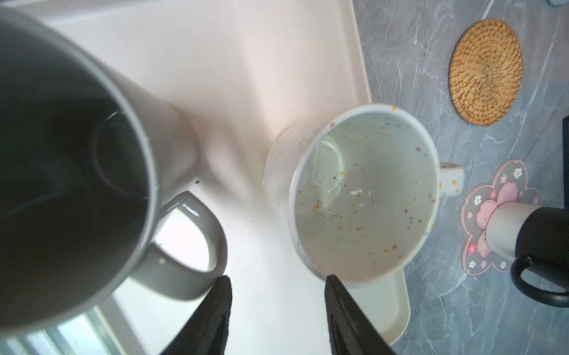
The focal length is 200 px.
Counting only the direction the gripper points, the rattan coaster at (484, 77) is ahead of the jaw tips by 7.2in.
The lateral and vertical move bringing the gripper in line with the tray at (253, 65) is 0.7in left and 3.4in up.
The along-axis distance from the fingertips to the tray at (253, 65) works out to 4.9in.
With respect to the fingers, the speckled mug at (344, 170) is located on the right.
Measured left/right from the fingertips, the rattan coaster at (484, 77) sits 9.4in right.
The approach depth from the fingertips to the speckled mug at (344, 170) is about 4.2in.
